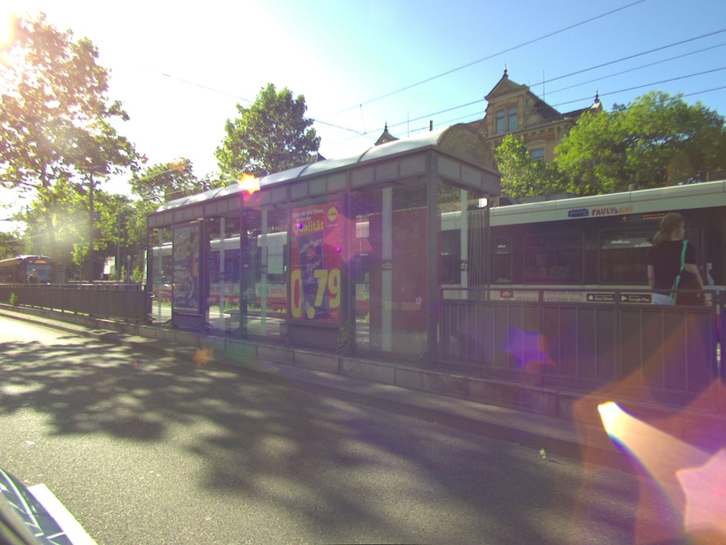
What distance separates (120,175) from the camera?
19774 mm

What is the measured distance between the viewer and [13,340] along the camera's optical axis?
12019 mm

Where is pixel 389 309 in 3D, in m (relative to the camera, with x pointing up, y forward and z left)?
(-0.47, 5.83, -0.35)

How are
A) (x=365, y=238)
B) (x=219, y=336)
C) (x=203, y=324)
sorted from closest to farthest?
(x=365, y=238) < (x=219, y=336) < (x=203, y=324)

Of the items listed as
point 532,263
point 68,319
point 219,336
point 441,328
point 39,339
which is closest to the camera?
point 441,328

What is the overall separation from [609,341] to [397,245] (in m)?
2.78

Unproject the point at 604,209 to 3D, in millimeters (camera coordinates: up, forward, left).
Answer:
(1414, 10236, -5575)

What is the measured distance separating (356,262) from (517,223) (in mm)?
6917

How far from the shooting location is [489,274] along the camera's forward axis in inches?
250

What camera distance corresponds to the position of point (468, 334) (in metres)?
4.97

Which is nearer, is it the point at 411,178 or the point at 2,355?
the point at 411,178

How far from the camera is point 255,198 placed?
792cm

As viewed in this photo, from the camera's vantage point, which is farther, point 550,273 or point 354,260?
point 550,273

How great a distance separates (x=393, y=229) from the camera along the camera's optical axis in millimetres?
5866

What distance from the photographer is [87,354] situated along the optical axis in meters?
9.53

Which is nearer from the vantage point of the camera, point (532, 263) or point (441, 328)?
point (441, 328)

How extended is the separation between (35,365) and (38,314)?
10.8 metres

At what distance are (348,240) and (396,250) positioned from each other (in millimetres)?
758

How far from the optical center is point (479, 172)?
20.2 ft

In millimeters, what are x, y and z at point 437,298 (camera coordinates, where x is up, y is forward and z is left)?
(-299, 5333, -887)

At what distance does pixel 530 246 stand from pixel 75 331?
1334 centimetres

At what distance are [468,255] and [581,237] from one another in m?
5.99

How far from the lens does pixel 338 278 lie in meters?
6.39
